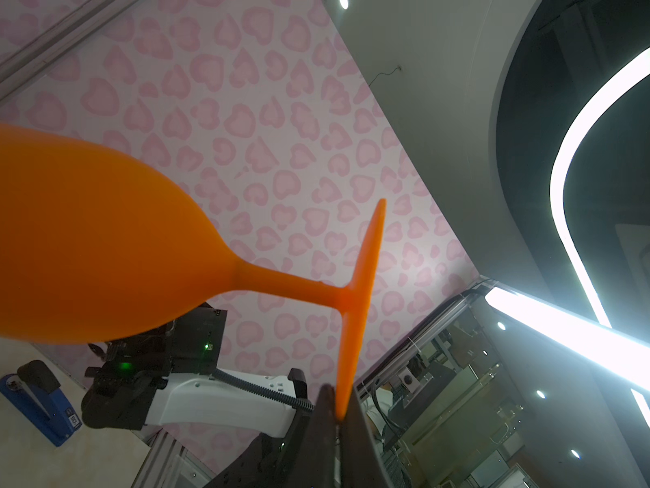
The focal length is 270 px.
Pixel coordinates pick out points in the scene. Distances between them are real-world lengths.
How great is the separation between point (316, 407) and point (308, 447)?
0.048ft

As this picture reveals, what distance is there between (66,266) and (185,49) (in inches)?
27.59

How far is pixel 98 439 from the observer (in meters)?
0.584

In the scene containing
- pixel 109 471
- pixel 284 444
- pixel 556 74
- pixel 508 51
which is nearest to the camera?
pixel 284 444

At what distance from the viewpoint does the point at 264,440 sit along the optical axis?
1.234 ft

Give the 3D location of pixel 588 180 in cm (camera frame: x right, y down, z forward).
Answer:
(169.4, -38.2, 168.2)

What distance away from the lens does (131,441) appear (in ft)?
2.087

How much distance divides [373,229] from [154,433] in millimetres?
893

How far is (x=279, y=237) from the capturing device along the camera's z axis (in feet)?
2.353

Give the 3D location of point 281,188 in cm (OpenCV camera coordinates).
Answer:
(-11.0, -13.2, 69.9)

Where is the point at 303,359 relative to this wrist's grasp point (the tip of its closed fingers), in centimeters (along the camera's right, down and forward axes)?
(-6.2, 25.3, 68.0)

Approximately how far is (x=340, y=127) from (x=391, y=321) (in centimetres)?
52.7

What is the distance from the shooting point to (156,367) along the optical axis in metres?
0.307

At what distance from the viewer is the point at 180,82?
62.2cm

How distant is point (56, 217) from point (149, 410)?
12.39 inches

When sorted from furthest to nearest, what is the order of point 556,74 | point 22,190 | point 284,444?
point 556,74, point 284,444, point 22,190

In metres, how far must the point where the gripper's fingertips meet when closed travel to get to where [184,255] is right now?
0.073

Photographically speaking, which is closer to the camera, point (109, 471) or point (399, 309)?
point (109, 471)

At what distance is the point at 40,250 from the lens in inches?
3.28

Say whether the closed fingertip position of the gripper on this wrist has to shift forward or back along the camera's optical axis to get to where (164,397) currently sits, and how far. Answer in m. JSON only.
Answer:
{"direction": "forward", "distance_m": 0.224}

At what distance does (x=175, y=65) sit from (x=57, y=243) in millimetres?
689

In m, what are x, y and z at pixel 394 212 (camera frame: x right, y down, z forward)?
(0.197, -0.084, 0.760)

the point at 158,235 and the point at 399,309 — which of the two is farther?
the point at 399,309

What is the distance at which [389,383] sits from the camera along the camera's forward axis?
0.786 metres

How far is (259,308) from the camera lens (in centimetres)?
73.5

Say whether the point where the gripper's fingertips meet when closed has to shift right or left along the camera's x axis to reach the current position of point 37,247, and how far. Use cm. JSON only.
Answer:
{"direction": "left", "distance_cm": 8.7}

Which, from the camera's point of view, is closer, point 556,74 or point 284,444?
point 284,444
